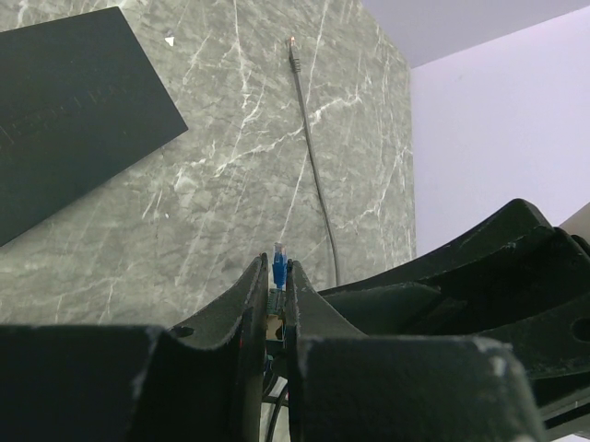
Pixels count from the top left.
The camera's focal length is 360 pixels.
Question: Give me the range from the camera to the spot at [400, 72]. Use cm. Tell me briefly.
Answer: Estimated at 77.8 centimeters.

Question: Please report the distance between the lens and the spot at [117, 78]. Use cm. Tell me briefly.
Answer: 25.6 centimeters, roughly.

Question: Hey, which is nearer the camera, the spot at [110, 195] or the spot at [274, 84]? Tell me briefly.
Answer: The spot at [110, 195] is closer to the camera.

Question: Find the distance between the spot at [230, 202] and the camera. Use cm. Tell me briefly.
Answer: Somewhere near 36.5 centimeters.

Question: Tell me how far it is between the spot at [400, 72] and the spot at [480, 32]. Use cm. Tell me briefly.
Answer: About 17.1 centimeters, straight-line.

Question: what depth is the spot at [480, 32] at
Use cm. Tell me briefly.
Answer: Roughly 73.2 centimeters from the viewpoint.

Question: I'd like the distance from the camera to the spot at [142, 295]. Use cm. Tell me briefly.
Answer: Depth: 28.4 centimeters.

